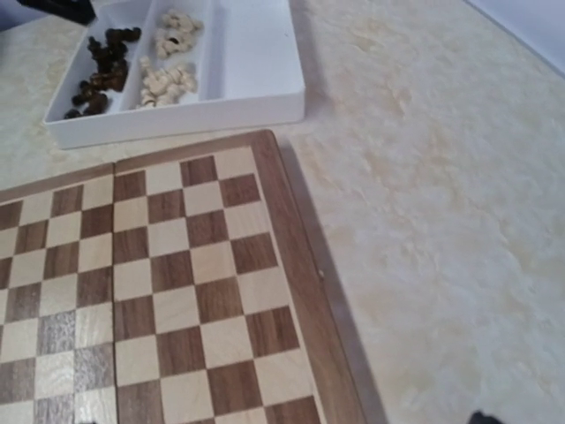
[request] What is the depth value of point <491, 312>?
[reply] Point <491, 312> sits about 30.1 centimeters away.
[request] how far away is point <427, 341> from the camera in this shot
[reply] Around 29.2 centimeters.
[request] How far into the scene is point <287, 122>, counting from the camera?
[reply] Somewhere near 44.0 centimeters.
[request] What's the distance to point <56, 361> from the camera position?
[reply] Close to 27.4 centimeters.
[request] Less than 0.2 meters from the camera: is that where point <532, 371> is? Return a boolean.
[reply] false
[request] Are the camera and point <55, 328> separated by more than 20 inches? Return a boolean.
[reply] false
